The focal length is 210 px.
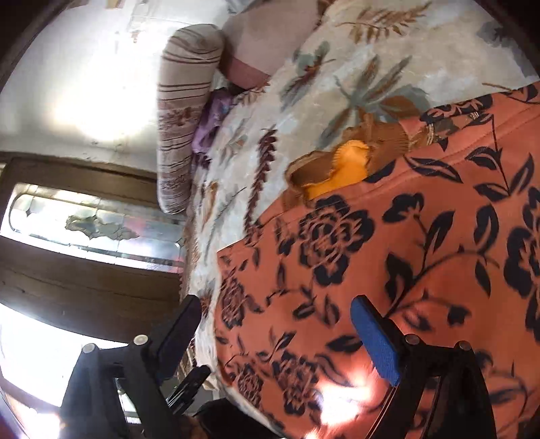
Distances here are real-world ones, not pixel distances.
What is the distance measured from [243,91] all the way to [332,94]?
0.393 meters

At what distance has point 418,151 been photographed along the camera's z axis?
0.341 feet

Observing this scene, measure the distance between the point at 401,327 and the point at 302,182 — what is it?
16.8cm

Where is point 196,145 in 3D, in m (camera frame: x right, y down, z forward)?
(-0.236, -0.279, 0.555)

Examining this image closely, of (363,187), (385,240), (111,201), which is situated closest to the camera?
(385,240)

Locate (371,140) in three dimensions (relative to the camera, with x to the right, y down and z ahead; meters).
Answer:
(0.082, -0.082, 0.148)

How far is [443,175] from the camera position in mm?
87

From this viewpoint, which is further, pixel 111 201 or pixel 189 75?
pixel 111 201

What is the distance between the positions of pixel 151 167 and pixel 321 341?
4.375 ft

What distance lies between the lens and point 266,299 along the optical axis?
0.686 ft

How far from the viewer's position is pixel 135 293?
874 mm

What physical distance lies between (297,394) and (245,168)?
1.263 feet

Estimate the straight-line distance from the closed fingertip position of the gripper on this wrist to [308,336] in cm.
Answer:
5.3

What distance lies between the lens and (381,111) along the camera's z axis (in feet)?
0.522

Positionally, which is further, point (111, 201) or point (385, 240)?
point (111, 201)

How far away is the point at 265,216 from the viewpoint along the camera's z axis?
0.883 ft

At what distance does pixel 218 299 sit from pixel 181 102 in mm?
458

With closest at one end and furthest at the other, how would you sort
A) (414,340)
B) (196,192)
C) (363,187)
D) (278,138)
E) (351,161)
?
1. (414,340)
2. (363,187)
3. (351,161)
4. (278,138)
5. (196,192)

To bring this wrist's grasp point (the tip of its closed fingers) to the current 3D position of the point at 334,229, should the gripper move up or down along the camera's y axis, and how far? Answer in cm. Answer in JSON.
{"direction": "up", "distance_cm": 4.3}

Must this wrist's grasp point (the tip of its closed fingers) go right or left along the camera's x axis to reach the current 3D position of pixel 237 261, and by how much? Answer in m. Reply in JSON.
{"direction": "left", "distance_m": 0.054}

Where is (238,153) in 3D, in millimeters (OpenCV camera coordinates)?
(-82, -193, 443)

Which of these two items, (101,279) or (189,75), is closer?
(189,75)

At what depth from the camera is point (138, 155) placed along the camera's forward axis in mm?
1026

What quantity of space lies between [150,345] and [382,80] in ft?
0.946

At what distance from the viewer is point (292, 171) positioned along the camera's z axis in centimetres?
22.5

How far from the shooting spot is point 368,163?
0.495 ft

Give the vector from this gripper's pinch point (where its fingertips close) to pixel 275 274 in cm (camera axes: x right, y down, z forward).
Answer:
(0.0, 0.0, 7.7)
